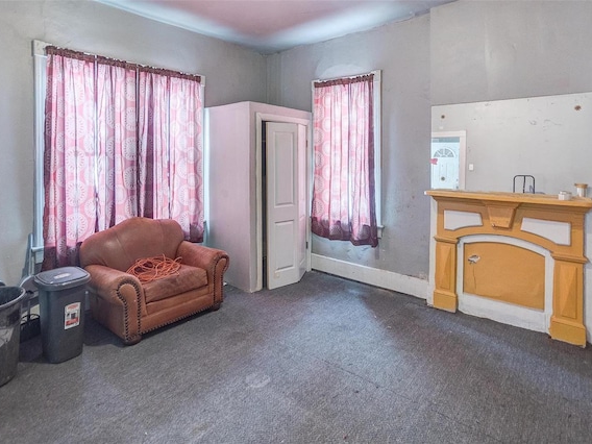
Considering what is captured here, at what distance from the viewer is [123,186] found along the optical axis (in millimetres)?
3624

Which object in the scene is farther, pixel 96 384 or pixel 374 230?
pixel 374 230

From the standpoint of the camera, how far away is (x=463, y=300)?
3572 mm

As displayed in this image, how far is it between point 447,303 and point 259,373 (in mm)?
2035

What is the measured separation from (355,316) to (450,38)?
2.71 metres

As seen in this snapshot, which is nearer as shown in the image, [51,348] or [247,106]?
[51,348]

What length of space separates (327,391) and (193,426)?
32.3 inches

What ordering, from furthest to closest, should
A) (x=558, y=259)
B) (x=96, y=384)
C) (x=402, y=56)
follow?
(x=402, y=56)
(x=558, y=259)
(x=96, y=384)

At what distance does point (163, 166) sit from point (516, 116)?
334cm

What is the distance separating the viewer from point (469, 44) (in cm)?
337

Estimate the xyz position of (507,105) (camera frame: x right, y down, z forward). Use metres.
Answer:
(1.80, -0.99, 3.21)

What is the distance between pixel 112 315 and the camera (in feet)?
9.86

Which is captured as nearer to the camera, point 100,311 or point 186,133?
point 100,311

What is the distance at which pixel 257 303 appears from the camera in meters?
3.81

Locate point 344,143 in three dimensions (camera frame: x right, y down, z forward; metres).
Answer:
(0.56, -0.91, 4.35)

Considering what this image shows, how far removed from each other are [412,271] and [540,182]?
4.89 feet

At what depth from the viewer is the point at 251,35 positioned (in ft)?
14.4

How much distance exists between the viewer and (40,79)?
122 inches

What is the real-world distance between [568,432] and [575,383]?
58 centimetres

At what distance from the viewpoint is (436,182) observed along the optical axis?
3.68 metres

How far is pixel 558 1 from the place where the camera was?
292 centimetres

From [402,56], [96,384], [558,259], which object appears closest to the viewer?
[96,384]

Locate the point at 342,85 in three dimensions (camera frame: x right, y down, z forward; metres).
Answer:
(0.53, -1.57, 4.34)
